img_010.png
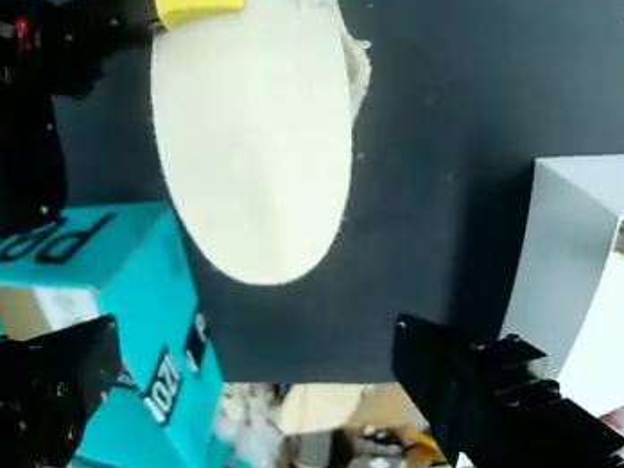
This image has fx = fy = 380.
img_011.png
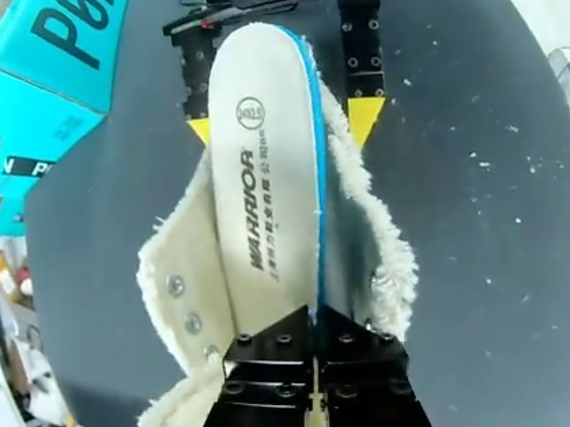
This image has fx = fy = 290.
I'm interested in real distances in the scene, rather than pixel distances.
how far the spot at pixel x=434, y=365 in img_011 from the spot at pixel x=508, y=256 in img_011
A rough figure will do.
87mm
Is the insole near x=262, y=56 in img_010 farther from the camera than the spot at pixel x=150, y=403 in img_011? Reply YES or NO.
NO
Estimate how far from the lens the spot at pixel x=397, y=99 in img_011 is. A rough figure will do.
170mm
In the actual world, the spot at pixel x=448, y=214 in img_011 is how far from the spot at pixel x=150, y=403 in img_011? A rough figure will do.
313mm
